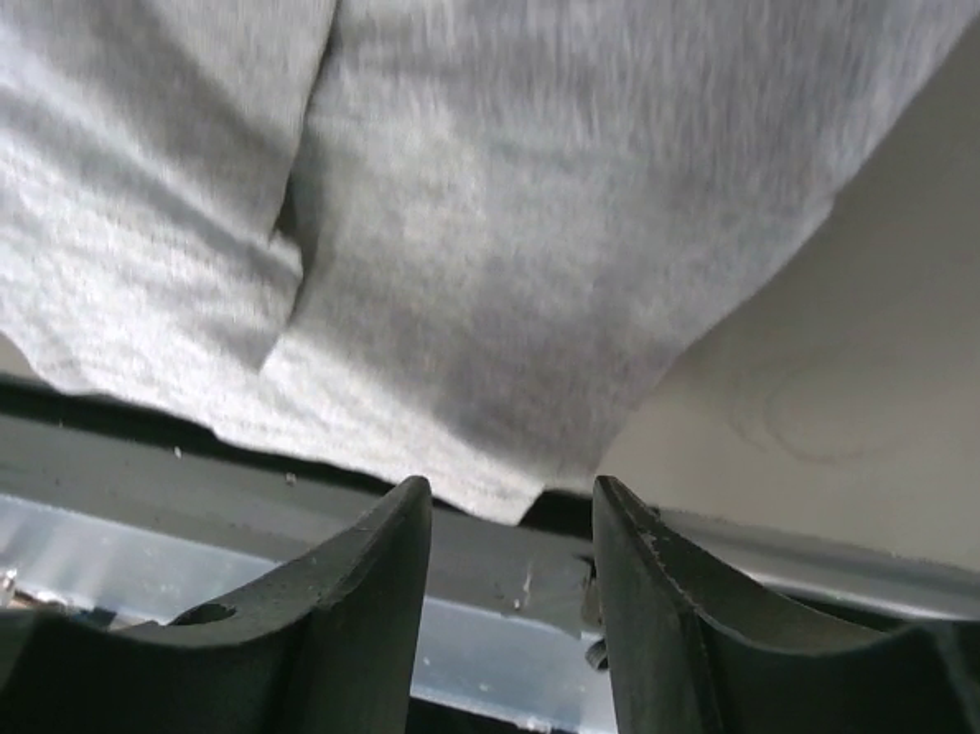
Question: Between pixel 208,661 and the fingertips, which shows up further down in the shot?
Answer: Pixel 208,661

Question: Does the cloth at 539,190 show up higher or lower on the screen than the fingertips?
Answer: Higher

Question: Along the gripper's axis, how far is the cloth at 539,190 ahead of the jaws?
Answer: Approximately 2.2 cm

